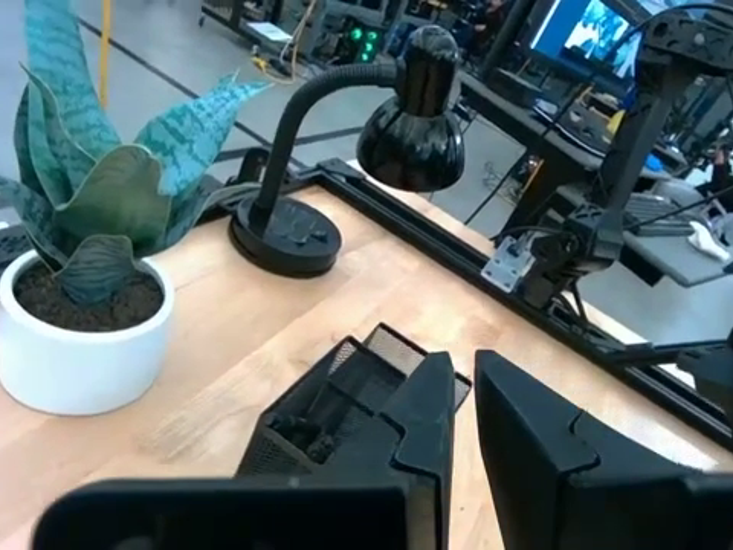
1. Pixel x=358, y=83 from pixel x=162, y=329, distance in centimetres? Answer in a sentence.
The 3D distance between pixel x=358, y=83 and pixel x=162, y=329 comes to 30.7cm.
2. Can you tell how far pixel x=713, y=262 is from the camera in centimetres? Answer in a sentence.
Looking through the camera, pixel x=713, y=262 is about 114.0cm away.
3. what is distance of pixel x=358, y=83 to the camera
In centimetres, please. Answer in a sentence.
Pixel x=358, y=83 is at a depth of 50.4cm.
4. How far from the camera would you say pixel x=326, y=312 is in centimetres? Answer in a sentence.
Seen from the camera, pixel x=326, y=312 lies at a depth of 53.0cm.
5. Depth to pixel x=5, y=301, please. In centimetres, please. Answer in a sentence.
Relative to the camera, pixel x=5, y=301 sits at a depth of 30.7cm.
6. need distance pixel x=9, y=283 to pixel x=326, y=312
In centimetres, please. Answer in a sentence.
Pixel x=9, y=283 and pixel x=326, y=312 are 27.6cm apart.
7. Report the depth value at pixel x=9, y=283. In centimetres, please. Answer in a sentence.
The camera depth at pixel x=9, y=283 is 31.8cm.
